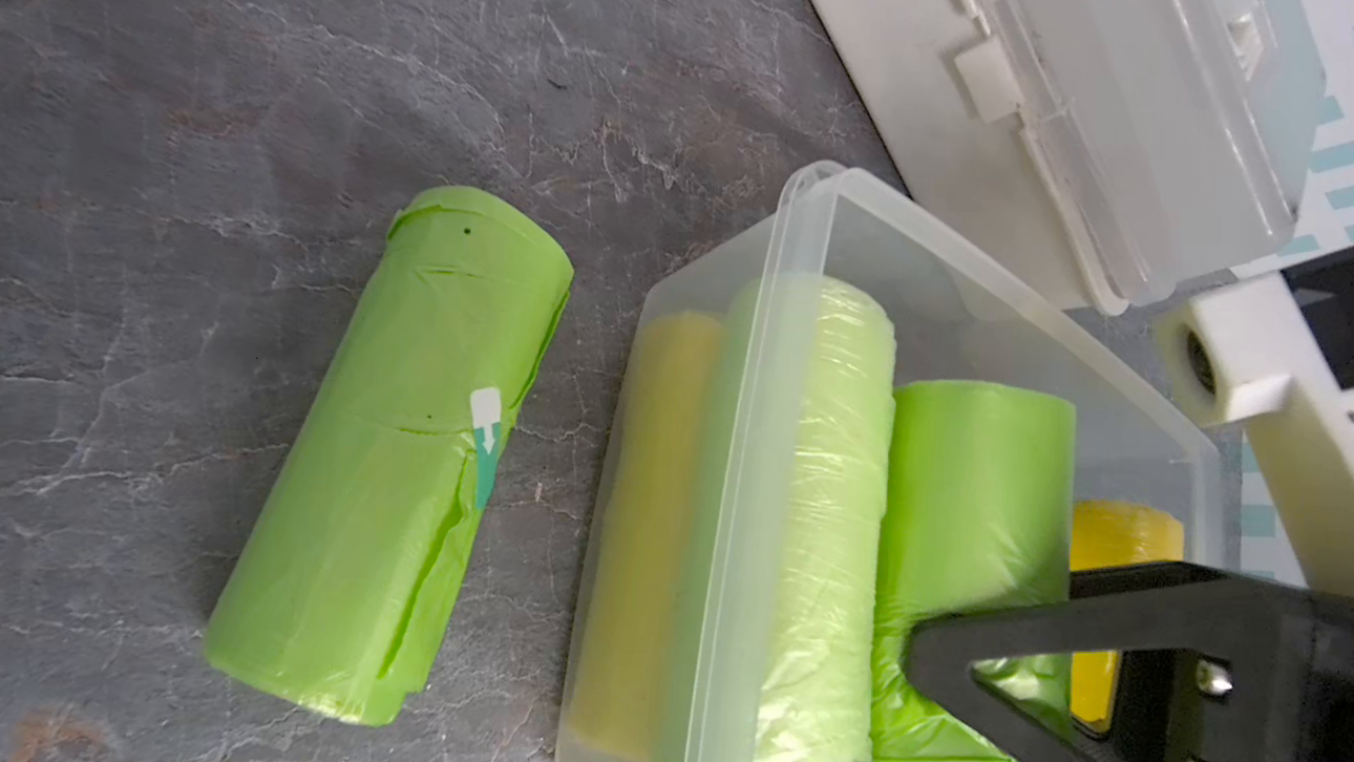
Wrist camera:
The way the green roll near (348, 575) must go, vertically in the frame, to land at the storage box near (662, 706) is down.
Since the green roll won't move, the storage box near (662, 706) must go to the left in the image to meet it.
